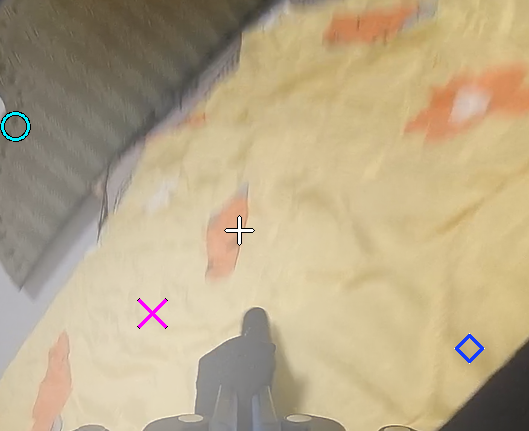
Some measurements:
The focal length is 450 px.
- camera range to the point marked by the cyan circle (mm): 1047
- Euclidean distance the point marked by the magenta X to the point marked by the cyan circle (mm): 957
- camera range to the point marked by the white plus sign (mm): 319
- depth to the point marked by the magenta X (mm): 341
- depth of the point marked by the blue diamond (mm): 139
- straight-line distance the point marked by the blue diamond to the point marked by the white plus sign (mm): 203
